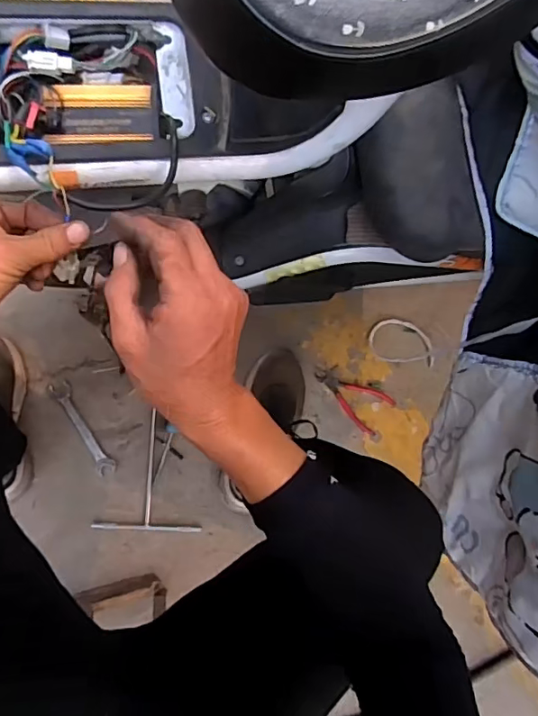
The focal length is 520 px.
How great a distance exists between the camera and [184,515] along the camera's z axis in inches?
36.28

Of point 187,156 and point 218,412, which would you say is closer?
point 218,412

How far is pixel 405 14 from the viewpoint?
256mm

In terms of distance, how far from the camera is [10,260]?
348mm

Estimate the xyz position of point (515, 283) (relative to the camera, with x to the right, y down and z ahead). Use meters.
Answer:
(0.321, -0.097, 0.676)

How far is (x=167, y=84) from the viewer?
1.443ft

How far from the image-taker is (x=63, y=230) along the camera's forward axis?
1.227ft

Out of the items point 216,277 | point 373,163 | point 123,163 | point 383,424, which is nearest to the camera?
point 216,277

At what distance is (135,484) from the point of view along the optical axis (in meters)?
0.917

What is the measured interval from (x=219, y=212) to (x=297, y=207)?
0.099 m

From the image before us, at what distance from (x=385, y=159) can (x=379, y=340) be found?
1.546ft

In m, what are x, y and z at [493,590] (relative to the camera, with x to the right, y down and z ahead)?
(0.242, 0.251, 0.569)

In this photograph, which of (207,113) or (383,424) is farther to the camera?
(383,424)

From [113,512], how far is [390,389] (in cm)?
55.2

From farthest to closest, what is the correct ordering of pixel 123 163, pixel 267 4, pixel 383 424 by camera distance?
pixel 383 424
pixel 123 163
pixel 267 4

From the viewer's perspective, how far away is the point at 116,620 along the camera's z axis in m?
0.863

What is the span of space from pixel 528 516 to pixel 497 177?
399 millimetres

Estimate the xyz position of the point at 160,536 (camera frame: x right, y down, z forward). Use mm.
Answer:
(-191, 314, 917)

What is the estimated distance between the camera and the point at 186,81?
0.442m

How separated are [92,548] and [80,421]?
222 mm

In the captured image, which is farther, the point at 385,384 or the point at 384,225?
the point at 385,384

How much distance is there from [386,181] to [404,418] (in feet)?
1.766

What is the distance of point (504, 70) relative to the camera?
24.67 inches
